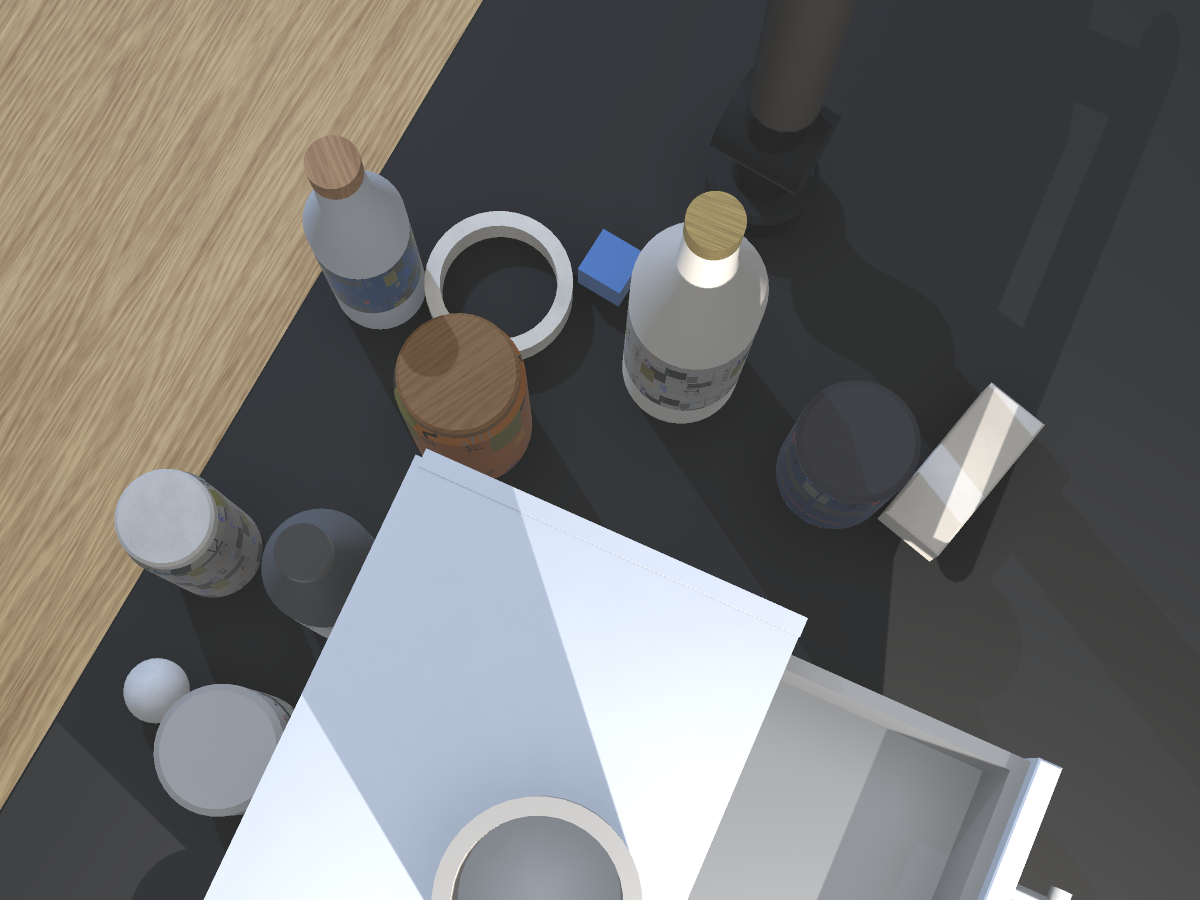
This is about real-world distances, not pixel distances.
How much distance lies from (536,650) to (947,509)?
36.2 centimetres

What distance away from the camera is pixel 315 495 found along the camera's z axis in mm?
1118

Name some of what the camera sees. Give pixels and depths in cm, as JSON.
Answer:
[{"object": "can", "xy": [847, 454], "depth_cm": 101.5}, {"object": "jar", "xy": [465, 392], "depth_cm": 97.7}]

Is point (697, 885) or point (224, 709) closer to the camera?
point (697, 885)

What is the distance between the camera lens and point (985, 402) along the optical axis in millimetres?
1103

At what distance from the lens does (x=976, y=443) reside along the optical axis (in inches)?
43.22

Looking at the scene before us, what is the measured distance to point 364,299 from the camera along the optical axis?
106.9 centimetres

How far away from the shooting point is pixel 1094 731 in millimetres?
1096

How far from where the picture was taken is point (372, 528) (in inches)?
43.87

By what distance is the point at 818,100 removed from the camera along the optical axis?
0.964m

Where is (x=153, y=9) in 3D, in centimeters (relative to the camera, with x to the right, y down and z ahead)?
(-52.0, -51.3, 202.8)

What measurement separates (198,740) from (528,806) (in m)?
0.285

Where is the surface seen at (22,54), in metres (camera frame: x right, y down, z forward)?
(-0.669, -0.458, 2.015)

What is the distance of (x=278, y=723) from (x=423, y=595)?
0.645 ft

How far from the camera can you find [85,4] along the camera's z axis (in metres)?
2.028

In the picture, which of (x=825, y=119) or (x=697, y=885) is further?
(x=825, y=119)

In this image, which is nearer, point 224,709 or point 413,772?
point 413,772

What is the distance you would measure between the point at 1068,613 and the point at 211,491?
53.9cm
